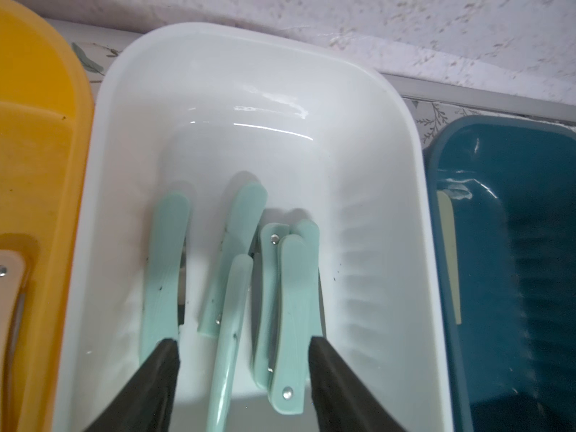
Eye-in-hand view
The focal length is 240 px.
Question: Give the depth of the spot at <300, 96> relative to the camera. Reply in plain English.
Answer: From the viewpoint of this photo, the spot at <300, 96> is 15.1 centimeters away.

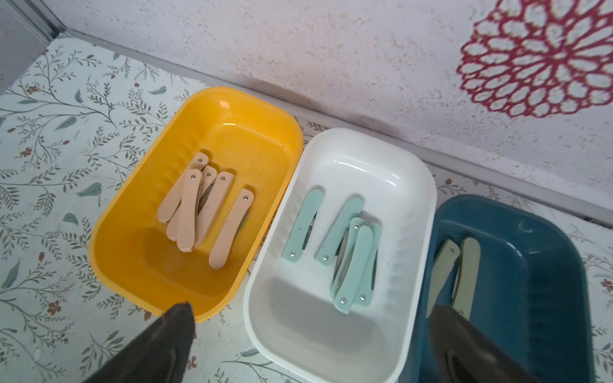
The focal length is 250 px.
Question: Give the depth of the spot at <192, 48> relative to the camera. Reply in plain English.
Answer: From the viewpoint of this photo, the spot at <192, 48> is 39.7 centimeters away.

